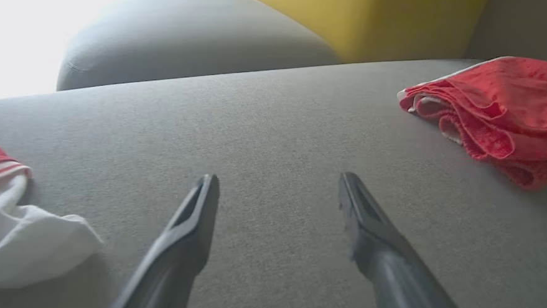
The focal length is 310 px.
In camera coordinates, point [477, 47] has a depth of 71.5 cm.
The z-distance from the camera to point [456, 156] is 26.8 cm.
From the viewpoint of this photo, point [39, 27] is 168.5 cm away.
The camera depth at point [127, 101] is 31.2 cm.
In camera coordinates, point [336, 87] has a depth of 36.5 cm.
